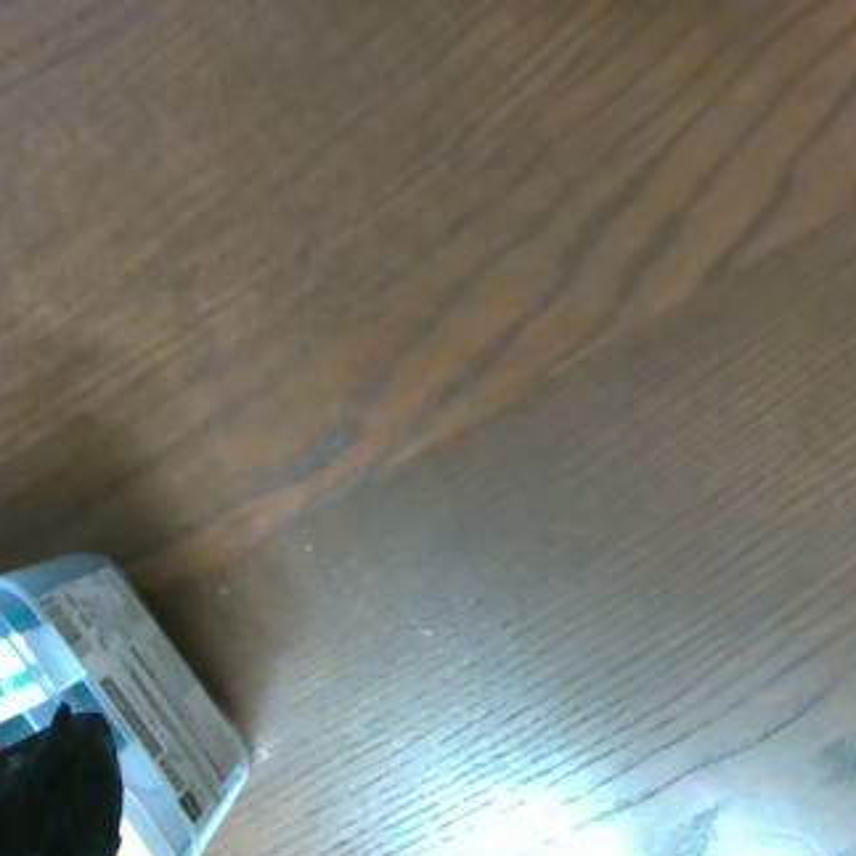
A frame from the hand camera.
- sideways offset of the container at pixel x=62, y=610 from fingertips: left: 6.0 in
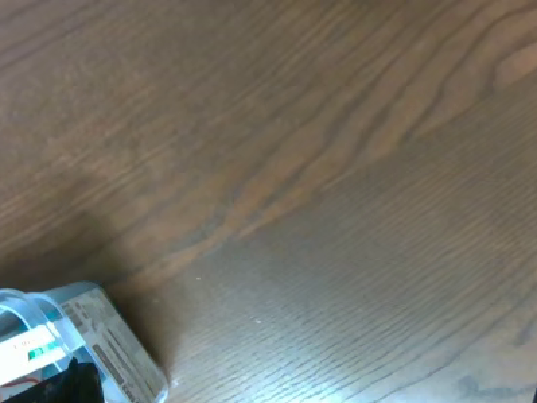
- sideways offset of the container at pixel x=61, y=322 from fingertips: left: 6.0 in
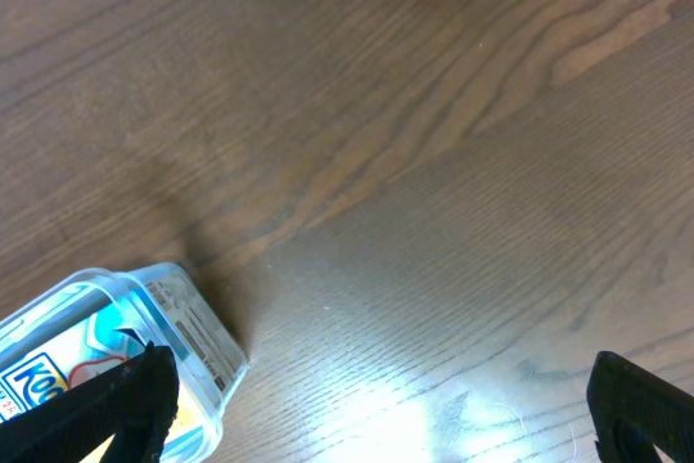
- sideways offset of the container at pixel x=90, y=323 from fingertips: left: 8.4 in
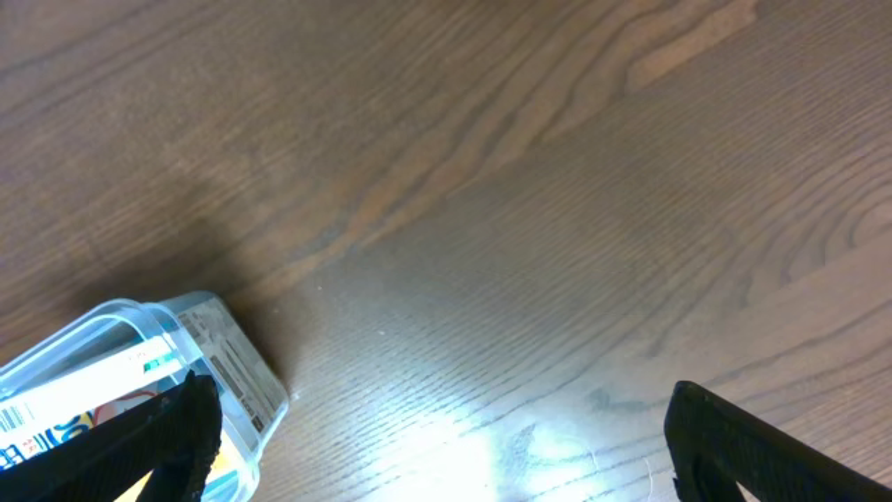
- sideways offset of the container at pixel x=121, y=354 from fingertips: left: 7.2 in
